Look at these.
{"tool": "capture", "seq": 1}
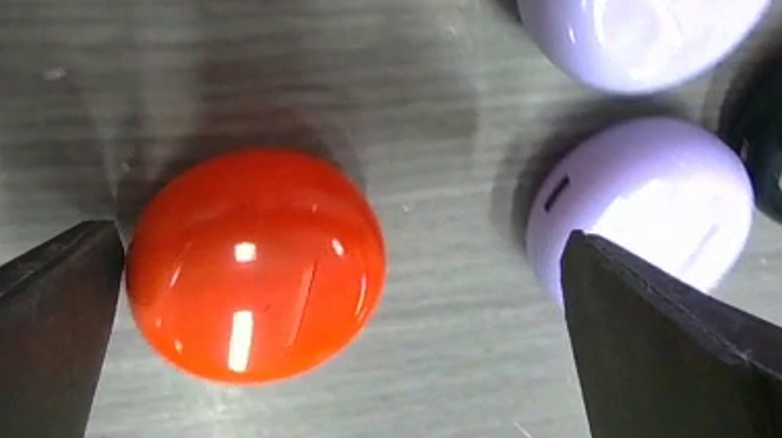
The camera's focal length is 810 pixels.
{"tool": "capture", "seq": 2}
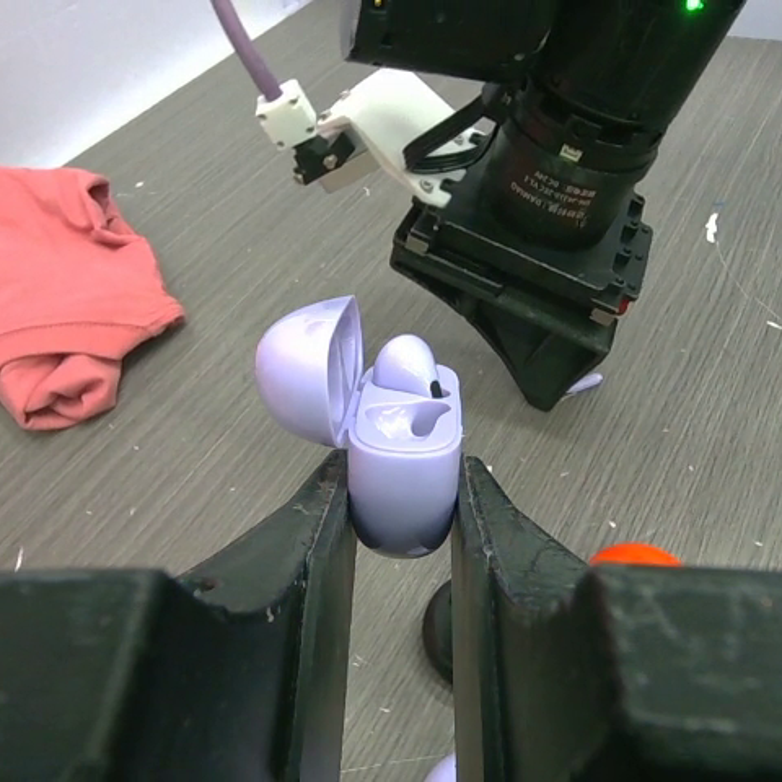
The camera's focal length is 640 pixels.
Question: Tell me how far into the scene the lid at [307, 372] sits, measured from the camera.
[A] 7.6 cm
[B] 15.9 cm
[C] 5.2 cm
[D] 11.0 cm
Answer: D

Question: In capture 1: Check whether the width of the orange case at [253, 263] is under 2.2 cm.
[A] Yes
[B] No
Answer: B

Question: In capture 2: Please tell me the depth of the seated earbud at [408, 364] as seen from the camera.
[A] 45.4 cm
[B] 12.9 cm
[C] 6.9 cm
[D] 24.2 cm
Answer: B

